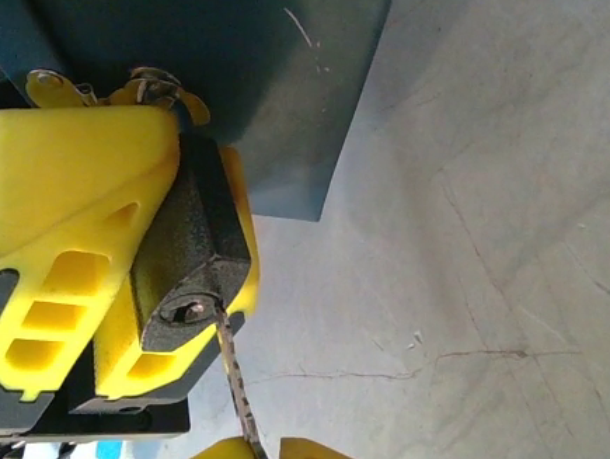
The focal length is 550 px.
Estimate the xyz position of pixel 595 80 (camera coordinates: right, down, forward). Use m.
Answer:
(0.062, -0.032, 0.126)

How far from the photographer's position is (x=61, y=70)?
4.11 inches

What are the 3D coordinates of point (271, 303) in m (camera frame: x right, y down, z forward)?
(-0.015, 0.033, 0.242)

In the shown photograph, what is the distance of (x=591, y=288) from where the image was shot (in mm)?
117

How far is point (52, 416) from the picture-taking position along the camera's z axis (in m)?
0.127

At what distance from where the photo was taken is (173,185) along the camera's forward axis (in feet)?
0.320

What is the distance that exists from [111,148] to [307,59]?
4.2cm

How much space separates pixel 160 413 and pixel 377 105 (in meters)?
0.124

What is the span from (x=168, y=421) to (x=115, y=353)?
0.050 meters

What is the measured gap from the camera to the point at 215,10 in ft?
0.317

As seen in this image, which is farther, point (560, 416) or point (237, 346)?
point (237, 346)

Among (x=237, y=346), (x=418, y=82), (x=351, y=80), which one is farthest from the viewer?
(x=237, y=346)

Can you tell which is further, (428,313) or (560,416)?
(428,313)

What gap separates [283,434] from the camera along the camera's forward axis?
0.694ft

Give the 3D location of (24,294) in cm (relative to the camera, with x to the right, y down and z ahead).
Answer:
(-4.8, 1.1, 9.0)

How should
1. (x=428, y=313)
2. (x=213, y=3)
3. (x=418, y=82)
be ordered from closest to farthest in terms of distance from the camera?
(x=213, y=3) < (x=428, y=313) < (x=418, y=82)

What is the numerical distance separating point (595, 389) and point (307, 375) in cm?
11.1

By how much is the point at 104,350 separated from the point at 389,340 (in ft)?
0.286

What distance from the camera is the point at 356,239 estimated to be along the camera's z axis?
0.631ft

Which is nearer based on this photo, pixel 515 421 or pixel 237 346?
pixel 515 421

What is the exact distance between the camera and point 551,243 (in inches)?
4.98

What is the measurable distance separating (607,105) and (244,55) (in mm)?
76

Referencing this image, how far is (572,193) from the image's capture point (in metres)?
0.125
